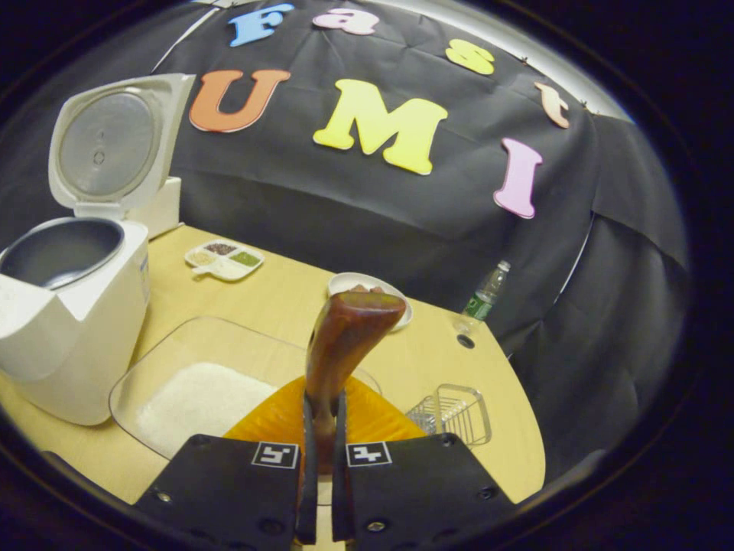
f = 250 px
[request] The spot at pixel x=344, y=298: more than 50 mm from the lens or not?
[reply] yes
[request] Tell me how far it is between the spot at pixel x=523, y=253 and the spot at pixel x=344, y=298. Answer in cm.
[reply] 89.6 cm
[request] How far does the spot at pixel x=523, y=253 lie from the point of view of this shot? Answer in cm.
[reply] 76.1 cm
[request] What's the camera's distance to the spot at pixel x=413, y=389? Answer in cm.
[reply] 34.9 cm
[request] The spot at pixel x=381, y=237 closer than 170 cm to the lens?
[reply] yes
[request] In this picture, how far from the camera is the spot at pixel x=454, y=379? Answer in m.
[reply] 0.401 m
